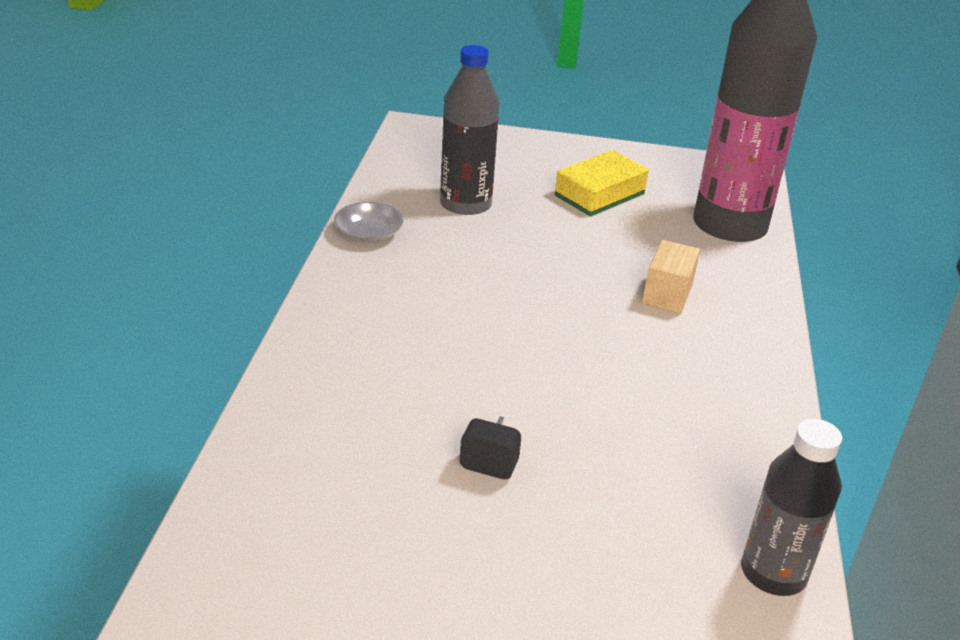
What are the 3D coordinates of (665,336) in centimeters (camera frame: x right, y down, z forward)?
(18.4, 1.6, 105.9)

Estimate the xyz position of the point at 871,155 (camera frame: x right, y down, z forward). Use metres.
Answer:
(1.183, -0.497, 3.218)

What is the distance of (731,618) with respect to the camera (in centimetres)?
78.1

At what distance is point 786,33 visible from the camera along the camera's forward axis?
1075 millimetres

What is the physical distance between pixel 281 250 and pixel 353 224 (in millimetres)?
1460

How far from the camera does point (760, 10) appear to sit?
1.082 meters

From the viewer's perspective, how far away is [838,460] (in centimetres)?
210.9

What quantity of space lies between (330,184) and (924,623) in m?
1.935

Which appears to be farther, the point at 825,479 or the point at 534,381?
the point at 534,381

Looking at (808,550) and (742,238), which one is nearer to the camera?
(808,550)

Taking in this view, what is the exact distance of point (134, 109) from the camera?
3.180 metres

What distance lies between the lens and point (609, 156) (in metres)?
1.291

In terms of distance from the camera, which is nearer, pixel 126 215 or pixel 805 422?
pixel 805 422

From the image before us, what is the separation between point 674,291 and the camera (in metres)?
1.078

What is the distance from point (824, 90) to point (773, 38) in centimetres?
270.9

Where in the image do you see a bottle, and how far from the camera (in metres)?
[469, 136], 1.168 metres

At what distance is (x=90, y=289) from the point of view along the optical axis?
2.429 metres

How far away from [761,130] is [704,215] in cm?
12.7

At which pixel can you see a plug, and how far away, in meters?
(490,448), 0.867 meters
